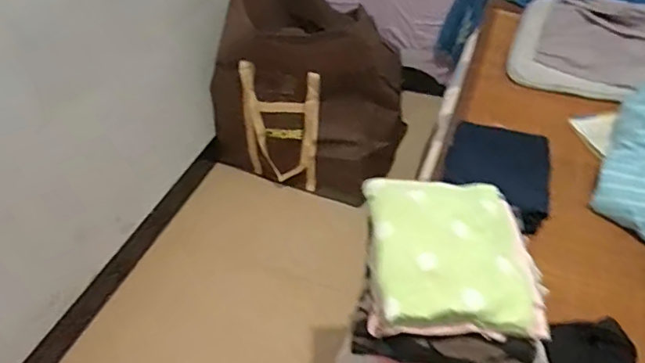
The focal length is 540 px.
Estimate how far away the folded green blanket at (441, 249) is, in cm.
85.2
